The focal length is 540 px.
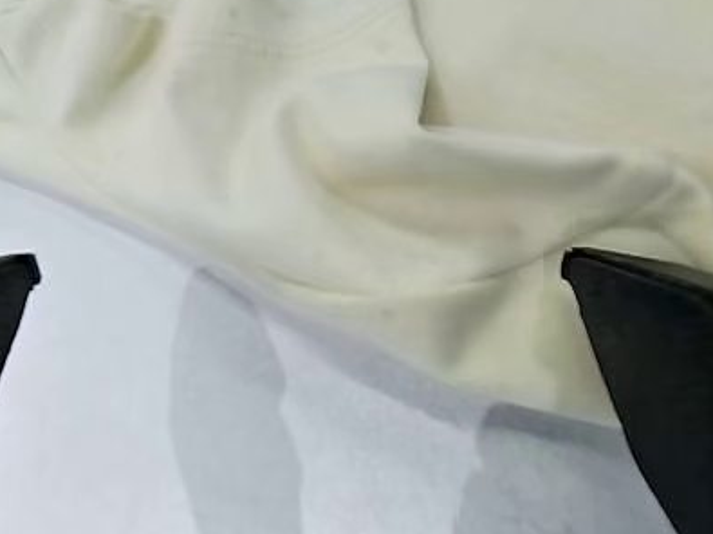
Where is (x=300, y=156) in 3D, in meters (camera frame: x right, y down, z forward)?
(-0.012, -0.024, 0.115)

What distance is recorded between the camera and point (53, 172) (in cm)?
14.7

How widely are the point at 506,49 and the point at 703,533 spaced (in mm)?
113

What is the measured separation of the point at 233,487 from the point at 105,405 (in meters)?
0.04

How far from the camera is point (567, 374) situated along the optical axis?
0.10m

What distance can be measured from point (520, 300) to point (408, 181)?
3.1 cm

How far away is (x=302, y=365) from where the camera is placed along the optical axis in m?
0.13

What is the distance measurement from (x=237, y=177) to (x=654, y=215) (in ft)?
0.27

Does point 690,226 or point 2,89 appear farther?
point 2,89

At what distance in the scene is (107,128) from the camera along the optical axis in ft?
0.45

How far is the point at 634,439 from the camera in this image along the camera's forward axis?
0.08 meters

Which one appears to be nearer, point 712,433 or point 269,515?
point 712,433

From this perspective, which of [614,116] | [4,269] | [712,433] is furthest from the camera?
[614,116]

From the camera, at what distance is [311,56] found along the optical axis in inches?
5.17

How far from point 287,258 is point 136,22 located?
0.307ft

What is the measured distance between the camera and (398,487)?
0.385 ft

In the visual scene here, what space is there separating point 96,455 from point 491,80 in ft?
0.44

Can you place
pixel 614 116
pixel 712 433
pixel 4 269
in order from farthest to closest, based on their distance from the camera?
pixel 614 116 → pixel 4 269 → pixel 712 433

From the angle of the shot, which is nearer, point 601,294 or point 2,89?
point 601,294

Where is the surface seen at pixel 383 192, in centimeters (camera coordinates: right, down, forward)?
(0.5, -1.5, 10.9)

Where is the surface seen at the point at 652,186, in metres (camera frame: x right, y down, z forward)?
(0.052, -0.014, 0.098)

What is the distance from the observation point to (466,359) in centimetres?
9.8

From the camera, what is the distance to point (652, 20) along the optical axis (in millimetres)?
132
